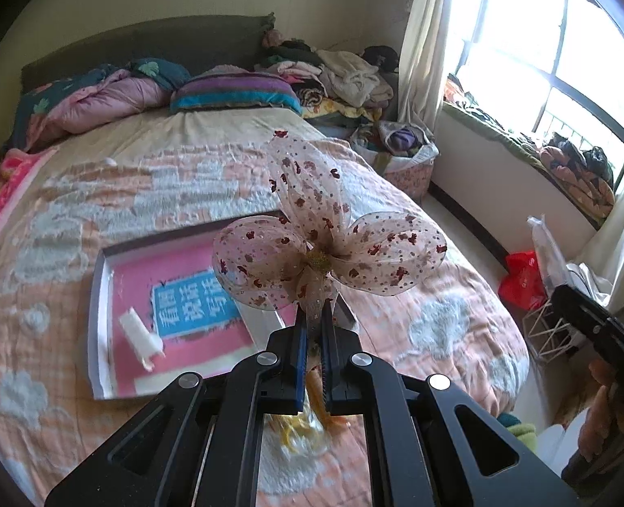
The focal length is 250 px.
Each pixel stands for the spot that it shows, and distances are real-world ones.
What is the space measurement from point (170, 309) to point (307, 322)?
9.73 inches

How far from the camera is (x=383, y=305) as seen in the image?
1.118 ft

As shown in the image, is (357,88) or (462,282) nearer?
(462,282)

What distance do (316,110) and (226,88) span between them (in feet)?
2.306

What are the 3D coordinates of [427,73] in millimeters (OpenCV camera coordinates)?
(809, -1254, 1273)

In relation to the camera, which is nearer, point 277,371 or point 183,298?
point 277,371

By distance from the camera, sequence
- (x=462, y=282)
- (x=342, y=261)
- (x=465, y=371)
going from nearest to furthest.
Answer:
(x=342, y=261) → (x=465, y=371) → (x=462, y=282)

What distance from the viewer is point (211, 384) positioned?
67mm

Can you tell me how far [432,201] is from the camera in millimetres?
1671

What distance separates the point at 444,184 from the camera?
5.252 ft

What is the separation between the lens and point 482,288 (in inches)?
16.06

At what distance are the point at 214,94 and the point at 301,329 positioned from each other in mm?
1157

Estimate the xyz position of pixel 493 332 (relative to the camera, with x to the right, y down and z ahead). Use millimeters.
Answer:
(315, 139, 335)

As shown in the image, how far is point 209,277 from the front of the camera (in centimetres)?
31.9

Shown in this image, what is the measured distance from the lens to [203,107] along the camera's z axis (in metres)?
0.893

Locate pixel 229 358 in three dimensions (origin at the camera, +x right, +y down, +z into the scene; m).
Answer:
(-0.092, 0.116, 0.249)

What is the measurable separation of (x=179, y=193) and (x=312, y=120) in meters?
1.271

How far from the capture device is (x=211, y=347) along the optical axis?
255 millimetres

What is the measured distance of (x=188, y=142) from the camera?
64.4 centimetres

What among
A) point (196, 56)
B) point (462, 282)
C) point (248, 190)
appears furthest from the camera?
point (196, 56)

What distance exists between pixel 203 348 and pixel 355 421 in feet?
0.618

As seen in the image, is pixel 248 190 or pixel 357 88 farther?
pixel 357 88

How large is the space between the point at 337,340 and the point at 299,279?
0.113ft
